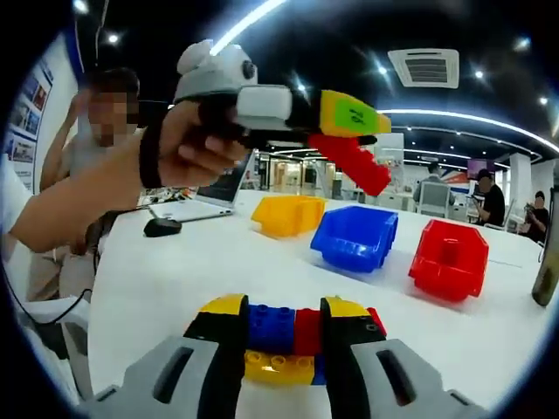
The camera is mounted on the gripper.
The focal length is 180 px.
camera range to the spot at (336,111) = 90 millimetres
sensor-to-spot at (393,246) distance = 357 millimetres
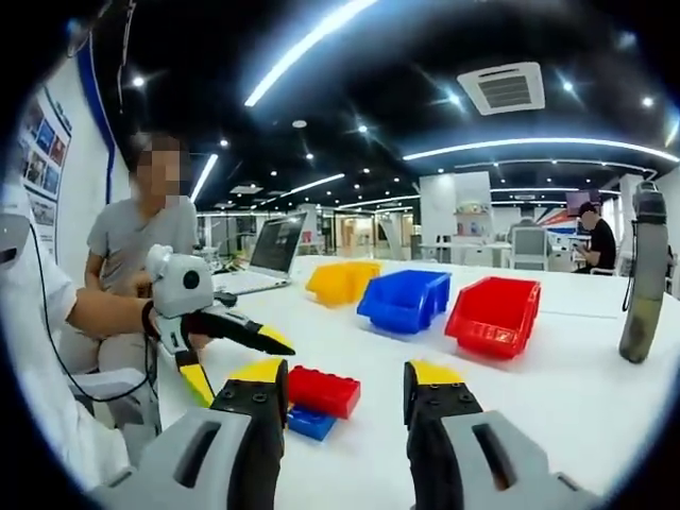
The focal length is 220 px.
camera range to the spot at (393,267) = 1077 millimetres
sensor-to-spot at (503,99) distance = 1546 millimetres
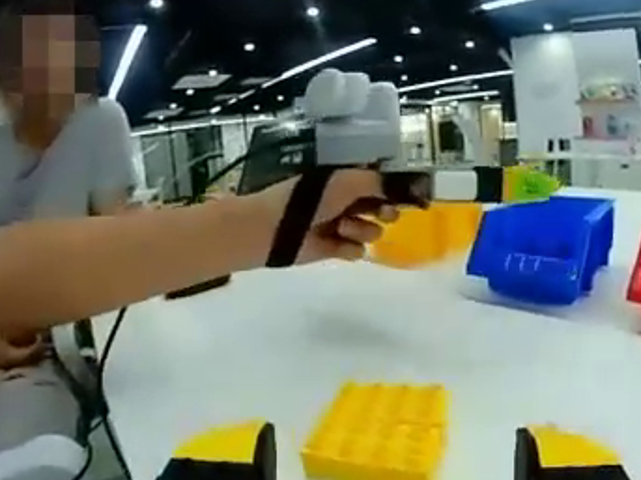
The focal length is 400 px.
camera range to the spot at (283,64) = 5104 millimetres
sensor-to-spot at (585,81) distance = 3164 millimetres
